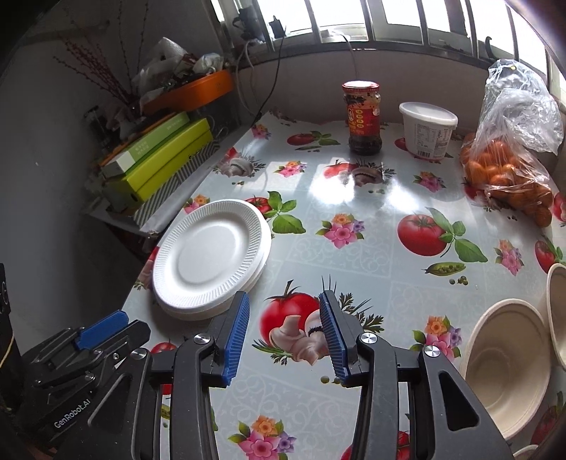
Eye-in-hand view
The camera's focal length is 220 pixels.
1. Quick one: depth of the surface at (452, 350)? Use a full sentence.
The distance from the camera to the surface at (452, 350) is 5.4 inches.
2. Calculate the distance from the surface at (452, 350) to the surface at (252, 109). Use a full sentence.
From the surface at (452, 350) to the surface at (252, 109) it is 29.4 inches.
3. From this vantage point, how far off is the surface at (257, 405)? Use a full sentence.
Judging by eye, the surface at (257, 405) is 6.2 inches from the camera.
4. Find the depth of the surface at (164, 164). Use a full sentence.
Judging by eye, the surface at (164, 164) is 16.8 inches from the camera.
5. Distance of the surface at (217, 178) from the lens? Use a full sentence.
The camera is separated from the surface at (217, 178) by 15.5 inches.
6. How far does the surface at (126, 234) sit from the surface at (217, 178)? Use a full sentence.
The direct distance between the surface at (217, 178) and the surface at (126, 234) works out to 29.5 inches.
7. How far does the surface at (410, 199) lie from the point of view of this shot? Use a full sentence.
From the lens, the surface at (410, 199) is about 10.6 inches away.
